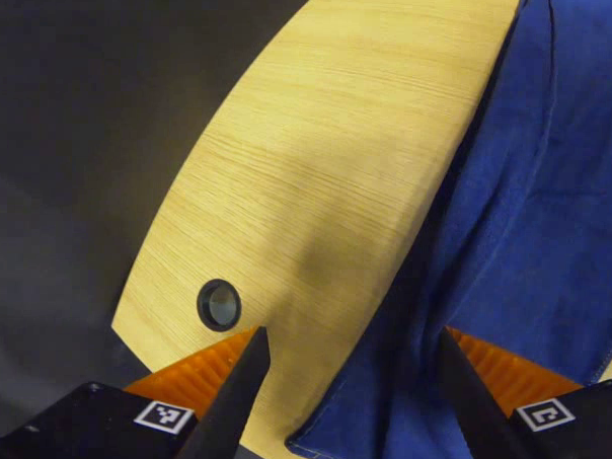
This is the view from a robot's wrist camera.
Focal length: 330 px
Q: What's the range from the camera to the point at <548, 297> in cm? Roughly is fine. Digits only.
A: 13
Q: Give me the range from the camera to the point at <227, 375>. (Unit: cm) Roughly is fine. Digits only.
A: 11
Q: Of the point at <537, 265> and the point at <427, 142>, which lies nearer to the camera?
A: point at <537, 265>
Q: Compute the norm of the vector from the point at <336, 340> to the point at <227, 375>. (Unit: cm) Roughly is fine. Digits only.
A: 8
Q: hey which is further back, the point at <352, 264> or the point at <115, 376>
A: point at <115, 376>
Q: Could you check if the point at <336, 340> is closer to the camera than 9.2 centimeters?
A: no
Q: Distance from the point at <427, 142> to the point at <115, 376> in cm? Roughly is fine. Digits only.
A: 37
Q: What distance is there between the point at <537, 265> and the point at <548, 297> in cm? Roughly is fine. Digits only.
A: 2
